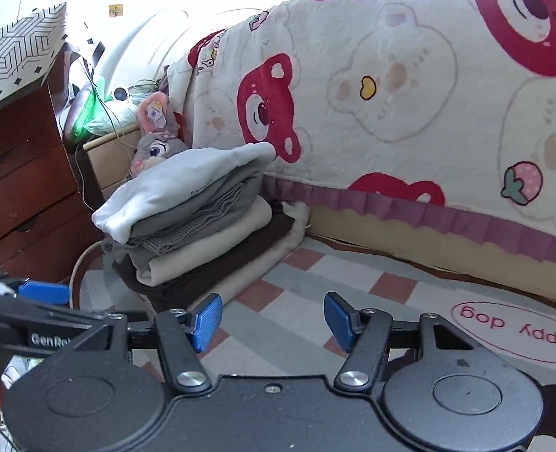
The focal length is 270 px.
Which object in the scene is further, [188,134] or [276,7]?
[188,134]

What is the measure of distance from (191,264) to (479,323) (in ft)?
1.52

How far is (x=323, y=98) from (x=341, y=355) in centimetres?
43.7

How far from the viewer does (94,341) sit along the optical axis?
0.07 meters

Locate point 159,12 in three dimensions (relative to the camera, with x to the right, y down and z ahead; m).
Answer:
(-0.564, -1.044, 0.945)

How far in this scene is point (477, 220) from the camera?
358 millimetres

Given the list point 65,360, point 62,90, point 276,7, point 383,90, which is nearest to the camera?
point 65,360

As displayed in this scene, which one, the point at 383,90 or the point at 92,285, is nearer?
the point at 383,90

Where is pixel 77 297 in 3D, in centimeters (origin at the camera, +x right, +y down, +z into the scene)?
(-48.3, 16.8, 51.6)

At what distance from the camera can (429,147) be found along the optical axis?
0.37m

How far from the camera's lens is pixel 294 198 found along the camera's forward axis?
625 millimetres

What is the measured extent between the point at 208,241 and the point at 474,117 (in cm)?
46.1

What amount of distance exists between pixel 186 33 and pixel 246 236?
1.20 m

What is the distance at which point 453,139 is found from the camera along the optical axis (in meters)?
0.34

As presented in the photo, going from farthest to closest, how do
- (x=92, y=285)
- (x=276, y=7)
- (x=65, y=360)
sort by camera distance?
(x=92, y=285) > (x=276, y=7) > (x=65, y=360)

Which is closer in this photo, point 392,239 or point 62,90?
point 392,239

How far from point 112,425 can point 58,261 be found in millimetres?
740

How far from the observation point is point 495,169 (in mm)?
307

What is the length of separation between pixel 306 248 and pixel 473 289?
1.200ft

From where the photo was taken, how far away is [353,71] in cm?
40.9

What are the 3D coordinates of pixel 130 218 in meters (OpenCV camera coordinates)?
(-0.200, -0.011, 0.336)

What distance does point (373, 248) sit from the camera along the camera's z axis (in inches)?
21.45

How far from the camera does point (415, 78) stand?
0.34 metres
